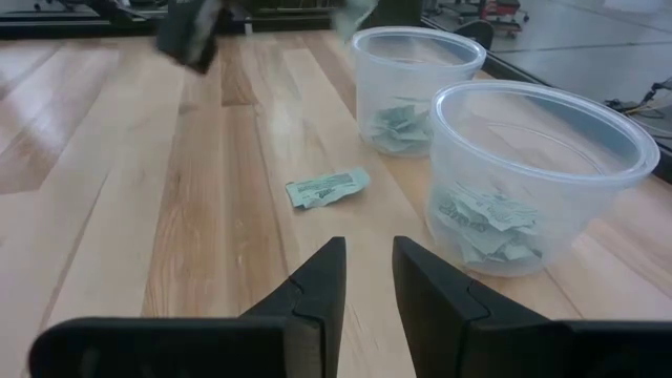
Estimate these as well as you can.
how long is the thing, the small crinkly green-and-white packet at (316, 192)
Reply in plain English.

The span of the small crinkly green-and-white packet at (316, 192) along its longest direction is 6.5 centimetres.

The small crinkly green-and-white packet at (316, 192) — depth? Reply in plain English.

From the lens, the small crinkly green-and-white packet at (316, 192) is about 26.0 centimetres away.

